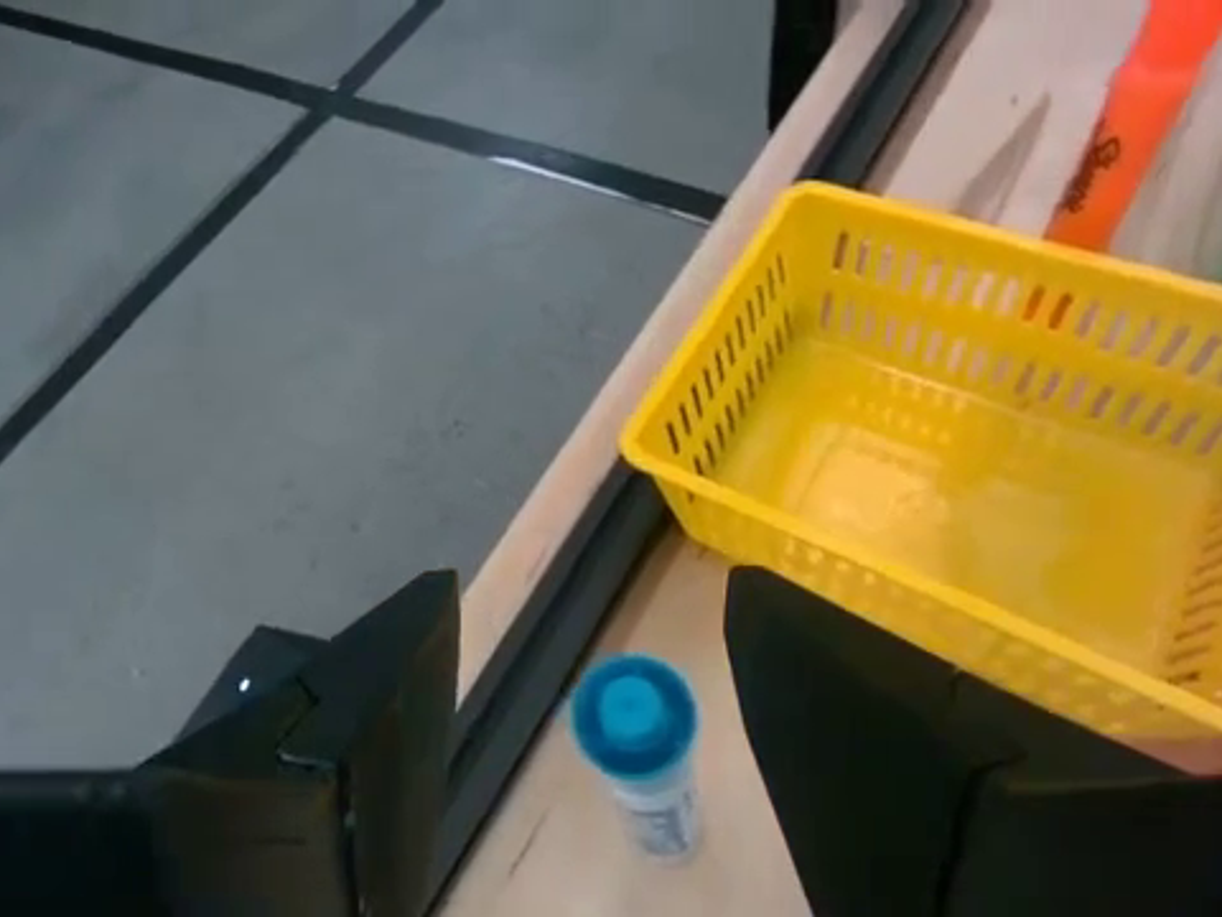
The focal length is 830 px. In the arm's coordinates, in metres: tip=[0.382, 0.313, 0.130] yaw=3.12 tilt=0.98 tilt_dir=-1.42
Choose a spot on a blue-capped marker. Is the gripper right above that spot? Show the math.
Blue-capped marker: pixel (635, 755)
Where the gripper would land: (622, 659)
Offset right in the image ≈ 0.000 m
Offset up in the image ≈ -0.013 m
Image right, in the arm's axes = (cos(yaw), sin(yaw)) = (cos(3.12), sin(3.12)) = (-1.000, 0.022)
Image up, in the arm's axes = (-sin(yaw), cos(yaw)) = (-0.022, -1.000)
Move = offset right × image right + offset up × image up = 0.000 × (-1.000, 0.022) + (-0.013) × (-0.022, -1.000) = (0.000, 0.013) m
New position = tip + move = (0.382, 0.313) + (0.000, 0.013) = (0.382, 0.326) m
Length of the move = √(0.000² + 0.013²) = 0.013 m
Lined up (within 0.02 m)? 0.013 < 0.02, so yes
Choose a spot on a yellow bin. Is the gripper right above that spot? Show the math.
Yellow bin: pixel (981, 520)
Where the gripper would land: (622, 659)
Offset right in the image ≈ 0.093 m
Offset up in the image ≈ 0.077 m
Image right, in the arm's axes = (cos(yaw), sin(yaw)) = (cos(3.12), sin(3.12)) = (-1.000, 0.022)
Image up, in the arm's axes = (-sin(yaw), cos(yaw)) = (-0.022, -1.000)
Move = offset right × image right + offset up × image up = 0.093 × (-1.000, 0.022) + 0.077 × (-0.022, -1.000) = (-0.095, -0.075) m
New position = tip + move = (0.382, 0.313) + (-0.095, -0.075) = (0.287, 0.238) m
Length of the move = √((-0.095)² + (-0.075)²) = 0.121 m
Lined up (within 0.02 m)? 0.121 ≥ 0.02, so no
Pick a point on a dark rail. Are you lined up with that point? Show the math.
Dark rail: pixel (571, 612)
Where the gripper would land: (622, 659)
Offset right in the image ≈ -0.026 m
Offset up in the image ≈ 0.052 m
Image right, in the arm's axes = (cos(yaw), sin(yaw)) = (cos(3.12), sin(3.12)) = (-1.000, 0.022)
Image up, in the arm's axes = (-sin(yaw), cos(yaw)) = (-0.022, -1.000)
Move = offset right × image right + offset up × image up = -0.026 × (-1.000, 0.022) + 0.052 × (-0.022, -1.000) = (0.025, -0.053) m
New position = tip + move = (0.382, 0.313) + (0.025, -0.053) = (0.407, 0.260) m
Length of the move = √(0.025² + (-0.053)²) = 0.059 m
Lined up (within 0.02 m)? 0.059 ≥ 0.02, so no
